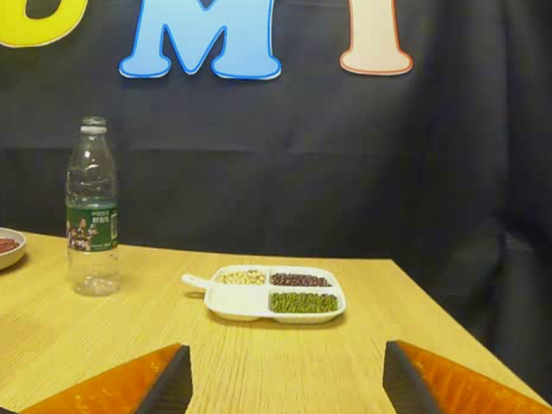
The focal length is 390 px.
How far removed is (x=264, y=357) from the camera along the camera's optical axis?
12.44 inches

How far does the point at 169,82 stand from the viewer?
2.538 feet

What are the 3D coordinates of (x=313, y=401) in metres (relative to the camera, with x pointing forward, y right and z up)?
(0.245, 0.025, -0.157)

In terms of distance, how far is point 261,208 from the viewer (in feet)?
2.65

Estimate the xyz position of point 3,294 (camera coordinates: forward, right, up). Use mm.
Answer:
(388, -336, -125)

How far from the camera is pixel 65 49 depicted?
74.4cm

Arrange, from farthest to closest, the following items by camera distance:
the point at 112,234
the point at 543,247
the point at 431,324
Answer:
the point at 543,247
the point at 112,234
the point at 431,324

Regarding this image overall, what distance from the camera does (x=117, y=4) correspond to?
0.74m

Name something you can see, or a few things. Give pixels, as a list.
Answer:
- clear plastic bottle (91, 204)

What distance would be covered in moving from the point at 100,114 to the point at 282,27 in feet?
1.47

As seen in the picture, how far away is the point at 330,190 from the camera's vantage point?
804mm

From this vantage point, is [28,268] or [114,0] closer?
[28,268]

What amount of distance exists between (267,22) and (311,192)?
0.43m

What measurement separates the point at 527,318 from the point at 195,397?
733 millimetres

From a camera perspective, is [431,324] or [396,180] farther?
[396,180]

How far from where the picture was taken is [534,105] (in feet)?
2.15

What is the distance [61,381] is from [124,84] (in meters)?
0.72

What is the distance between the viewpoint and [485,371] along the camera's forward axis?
26.4cm
